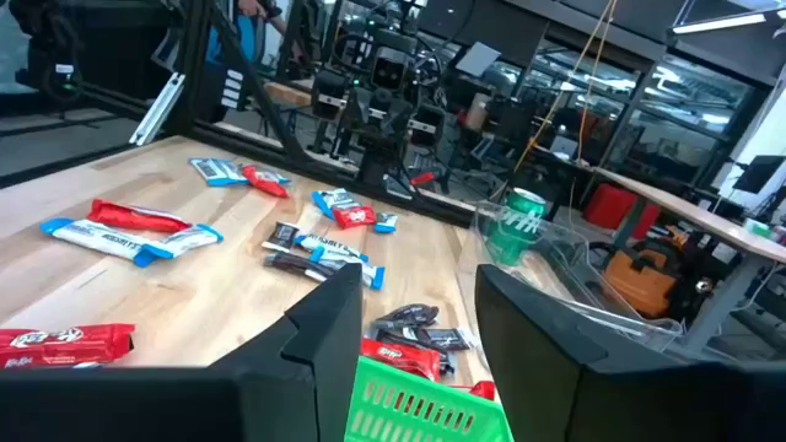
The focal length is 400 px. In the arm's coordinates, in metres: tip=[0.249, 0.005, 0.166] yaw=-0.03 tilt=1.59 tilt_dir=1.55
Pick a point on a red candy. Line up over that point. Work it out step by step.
Red candy: pixel (129, 216)
Where the gripper would land: below the image
Error right in the image ≈ -0.237 m
Error up in the image ≈ 0.284 m
Image right, in the arm's axes = (cos(yaw), sin(yaw)) = (cos(-0.03), sin(-0.03)) = (1.000, -0.030)
Image up, in the arm's axes = (-sin(yaw), cos(yaw)) = (0.030, 1.000)
Move = error right × image right + error up × image up = -0.237 × (1.000, -0.030) + 0.284 × (0.030, 1.000) = (-0.228, 0.291) m
New position = tip + move = (0.249, 0.005) + (-0.228, 0.291) = (0.021, 0.296) m
Distance to move = √((-0.228)² + 0.291²) = 0.370 m
Lined up before moving (within 0.02 m)? 0.370 ≥ 0.02, so no
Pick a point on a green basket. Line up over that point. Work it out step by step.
Green basket: pixel (408, 409)
Where the gripper would land: below the image
Error right in the image ≈ 0.052 m
Error up in the image ≈ 0.113 m
Image right, in the arm's axes = (cos(yaw), sin(yaw)) = (cos(-0.03), sin(-0.03)) = (1.000, -0.030)
Image up, in the arm's axes = (-sin(yaw), cos(yaw)) = (0.030, 1.000)
Move = error right × image right + error up × image up = 0.052 × (1.000, -0.030) + 0.113 × (0.030, 1.000) = (0.055, 0.111) m
New position = tip + move = (0.249, 0.005) + (0.055, 0.111) = (0.304, 0.116) m
Distance to move = √(0.055² + 0.111²) = 0.124 m
Lined up before moving (within 0.02 m)? 0.124 ≥ 0.02, so no
